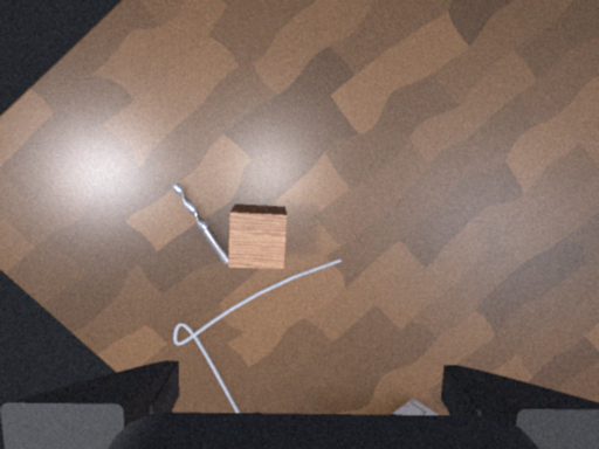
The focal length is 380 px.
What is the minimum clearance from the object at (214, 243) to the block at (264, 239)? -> 0.2 inches
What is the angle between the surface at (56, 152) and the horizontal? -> 0 deg
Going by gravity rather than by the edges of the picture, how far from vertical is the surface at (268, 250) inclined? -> 90 deg
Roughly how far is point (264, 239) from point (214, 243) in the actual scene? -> 2.5 inches
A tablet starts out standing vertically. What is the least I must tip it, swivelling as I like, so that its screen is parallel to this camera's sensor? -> 78 deg
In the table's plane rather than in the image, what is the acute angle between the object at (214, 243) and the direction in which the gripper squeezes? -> 57 deg
